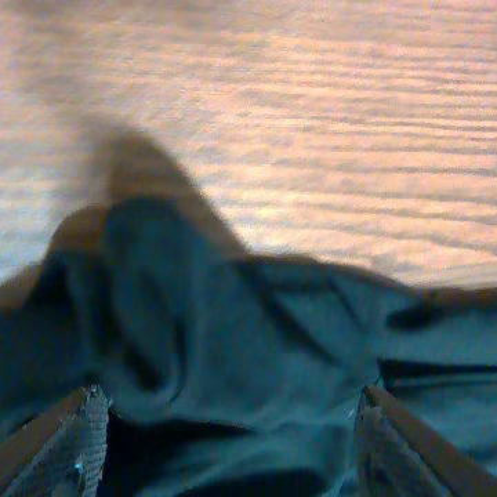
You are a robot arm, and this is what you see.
The forward distance from the fingertips along the tool axis to the black fabric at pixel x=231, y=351 is twelve centimetres.
